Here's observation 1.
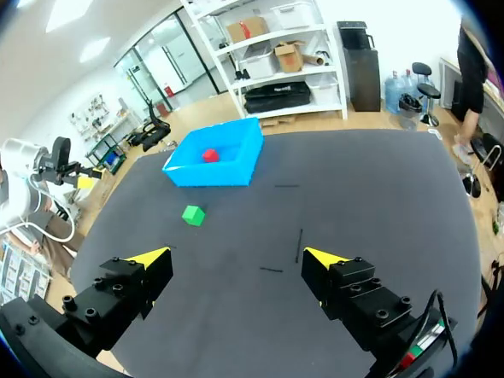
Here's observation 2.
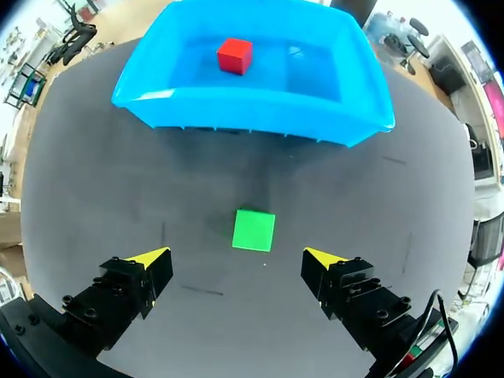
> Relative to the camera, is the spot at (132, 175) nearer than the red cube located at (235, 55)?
No
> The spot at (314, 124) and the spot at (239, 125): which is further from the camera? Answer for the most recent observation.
The spot at (239, 125)
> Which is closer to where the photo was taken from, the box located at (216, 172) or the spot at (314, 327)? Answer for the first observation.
The spot at (314, 327)
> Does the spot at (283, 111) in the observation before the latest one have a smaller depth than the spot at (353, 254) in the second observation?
No
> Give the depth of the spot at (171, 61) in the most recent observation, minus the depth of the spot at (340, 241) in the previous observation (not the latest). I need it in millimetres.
-81 millimetres
